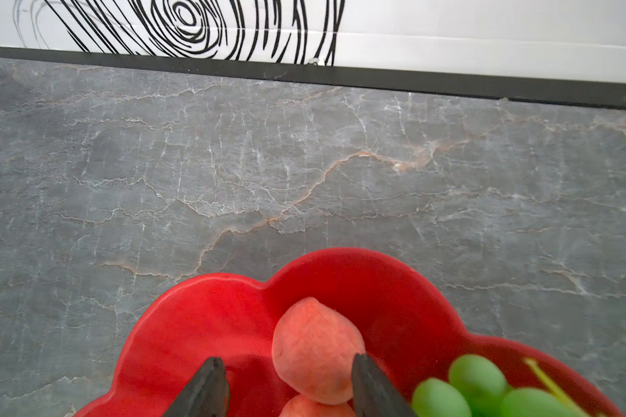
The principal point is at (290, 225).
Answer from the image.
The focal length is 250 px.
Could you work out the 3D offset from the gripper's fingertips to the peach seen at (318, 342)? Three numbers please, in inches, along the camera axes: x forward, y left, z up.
[0.6, -0.5, 0.1]

